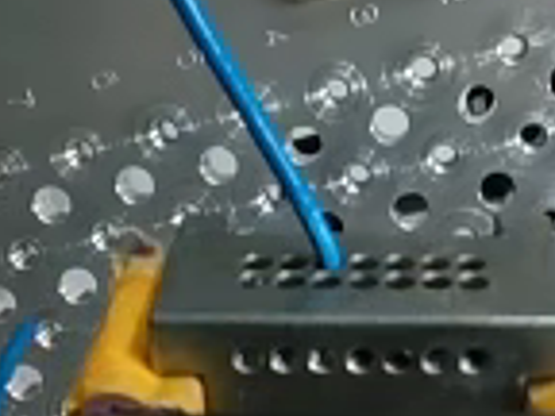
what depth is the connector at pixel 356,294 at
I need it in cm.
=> 12.8 cm.
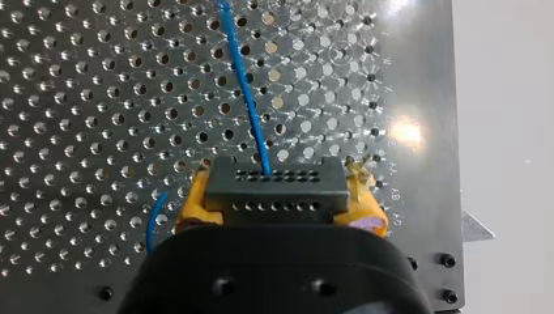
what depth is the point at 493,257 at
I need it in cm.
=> 33.9 cm.
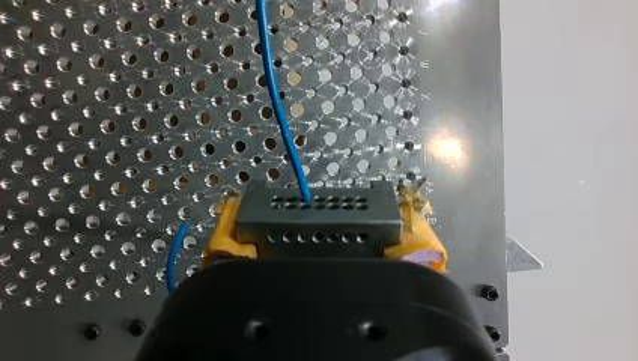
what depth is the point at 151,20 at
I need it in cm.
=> 28.8 cm.
